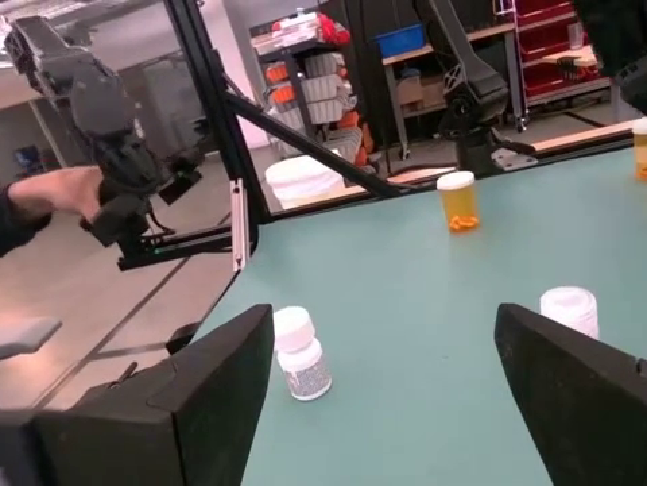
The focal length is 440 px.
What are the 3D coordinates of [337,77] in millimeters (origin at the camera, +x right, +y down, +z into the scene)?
(91, -1017, 2690)

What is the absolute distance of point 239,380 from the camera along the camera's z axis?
0.081m

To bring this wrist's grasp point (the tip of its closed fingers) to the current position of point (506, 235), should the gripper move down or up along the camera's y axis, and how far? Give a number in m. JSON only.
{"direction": "up", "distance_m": 0.028}

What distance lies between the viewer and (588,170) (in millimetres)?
590

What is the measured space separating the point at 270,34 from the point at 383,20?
54.74 inches

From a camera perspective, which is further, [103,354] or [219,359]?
[103,354]

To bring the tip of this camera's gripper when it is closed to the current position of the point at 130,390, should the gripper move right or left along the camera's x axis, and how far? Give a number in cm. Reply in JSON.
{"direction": "left", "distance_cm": 4.3}

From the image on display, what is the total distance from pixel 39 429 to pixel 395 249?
518 millimetres

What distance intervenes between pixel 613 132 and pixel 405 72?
3259mm

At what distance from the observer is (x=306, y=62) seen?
2695 millimetres

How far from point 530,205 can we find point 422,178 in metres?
0.206

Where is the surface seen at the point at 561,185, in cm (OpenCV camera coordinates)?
(32.0, -7.7, 57.0)

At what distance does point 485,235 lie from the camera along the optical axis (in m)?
0.507

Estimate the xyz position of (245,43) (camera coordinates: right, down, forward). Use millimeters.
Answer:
(-670, -1733, 3831)

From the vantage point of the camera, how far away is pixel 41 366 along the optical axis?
7.905ft

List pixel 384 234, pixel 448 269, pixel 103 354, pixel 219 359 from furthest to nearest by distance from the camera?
pixel 103 354 → pixel 384 234 → pixel 448 269 → pixel 219 359

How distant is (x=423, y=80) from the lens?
3660mm

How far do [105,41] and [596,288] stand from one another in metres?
4.755

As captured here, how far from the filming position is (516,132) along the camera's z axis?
10.946ft

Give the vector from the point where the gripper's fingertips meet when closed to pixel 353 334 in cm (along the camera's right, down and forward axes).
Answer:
(1.3, 6.5, 29.5)

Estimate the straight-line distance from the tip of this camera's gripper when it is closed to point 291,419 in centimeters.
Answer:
24.8

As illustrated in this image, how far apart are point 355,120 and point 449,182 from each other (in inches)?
114.22

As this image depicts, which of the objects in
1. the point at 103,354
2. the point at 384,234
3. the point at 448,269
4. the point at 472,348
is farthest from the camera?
the point at 103,354

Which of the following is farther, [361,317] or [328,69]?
[328,69]

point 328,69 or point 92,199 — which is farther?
point 328,69

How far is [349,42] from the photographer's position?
3.530m

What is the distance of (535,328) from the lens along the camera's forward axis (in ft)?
0.285
